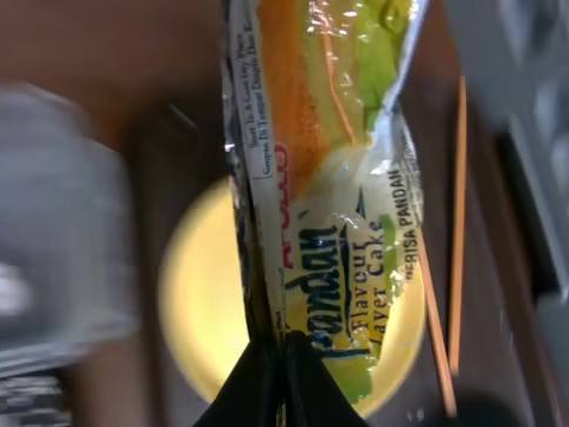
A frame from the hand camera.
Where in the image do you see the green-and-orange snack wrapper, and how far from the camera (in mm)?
(x=332, y=178), 89 millimetres
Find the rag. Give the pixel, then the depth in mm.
There isn't a rag in this view.
